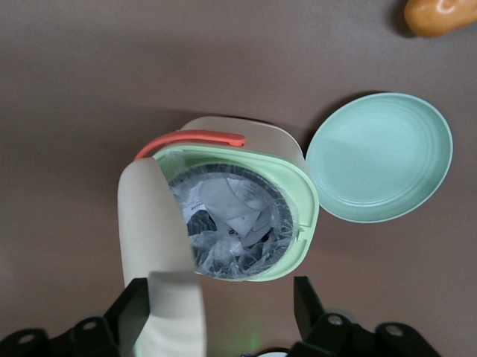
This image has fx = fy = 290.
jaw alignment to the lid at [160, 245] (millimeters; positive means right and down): -37, -14
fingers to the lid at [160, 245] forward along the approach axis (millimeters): 11
